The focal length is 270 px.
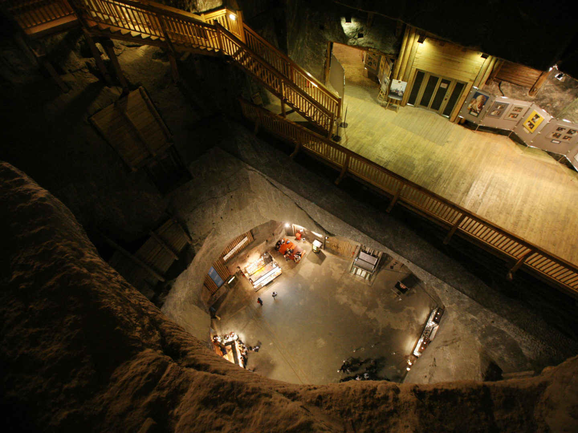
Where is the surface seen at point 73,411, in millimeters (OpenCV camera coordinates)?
(-2321, 2115, 3037)

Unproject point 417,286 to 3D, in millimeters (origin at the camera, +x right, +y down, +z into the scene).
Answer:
(7803, 4216, 15857)

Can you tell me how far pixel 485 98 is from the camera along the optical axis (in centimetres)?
1050

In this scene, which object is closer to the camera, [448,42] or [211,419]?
[211,419]

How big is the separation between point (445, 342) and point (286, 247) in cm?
1037

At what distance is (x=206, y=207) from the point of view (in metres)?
12.3

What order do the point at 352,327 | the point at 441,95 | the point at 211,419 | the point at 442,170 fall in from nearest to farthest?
1. the point at 211,419
2. the point at 442,170
3. the point at 441,95
4. the point at 352,327

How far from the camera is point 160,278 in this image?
1085 cm

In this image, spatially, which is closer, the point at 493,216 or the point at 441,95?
the point at 493,216

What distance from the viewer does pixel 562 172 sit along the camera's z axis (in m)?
9.67

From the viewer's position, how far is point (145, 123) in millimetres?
9733

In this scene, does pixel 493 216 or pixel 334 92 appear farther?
pixel 334 92

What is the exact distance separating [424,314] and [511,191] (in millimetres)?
8436

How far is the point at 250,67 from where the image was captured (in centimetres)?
993

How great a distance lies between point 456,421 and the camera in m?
4.27

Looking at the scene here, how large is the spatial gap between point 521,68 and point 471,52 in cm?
189

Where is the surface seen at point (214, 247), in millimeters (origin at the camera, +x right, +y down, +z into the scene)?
(-3746, 1606, 13874)

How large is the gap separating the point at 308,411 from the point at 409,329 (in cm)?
1306

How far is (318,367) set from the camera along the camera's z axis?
46.0 ft

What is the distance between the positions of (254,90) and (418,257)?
1044cm

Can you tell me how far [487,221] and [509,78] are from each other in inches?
293

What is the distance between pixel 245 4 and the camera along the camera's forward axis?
36.1 feet

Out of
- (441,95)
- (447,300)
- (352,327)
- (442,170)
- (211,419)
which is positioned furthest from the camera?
(352,327)
